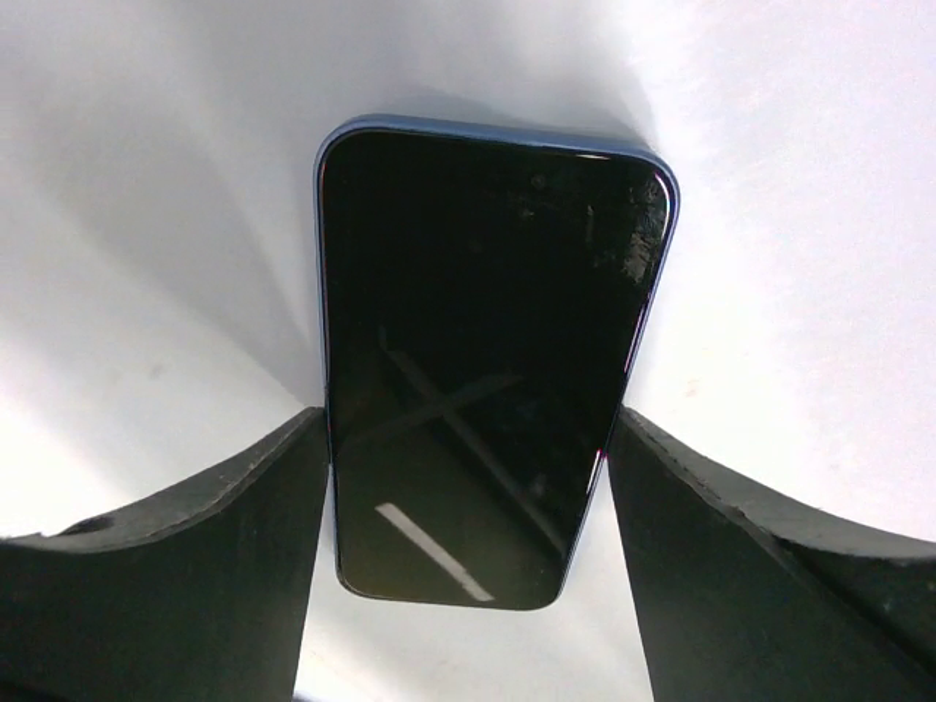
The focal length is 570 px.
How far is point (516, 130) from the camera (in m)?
0.11
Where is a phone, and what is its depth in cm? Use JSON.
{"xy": [492, 256], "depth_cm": 11.6}
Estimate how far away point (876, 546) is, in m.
0.06
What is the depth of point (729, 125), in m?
0.11
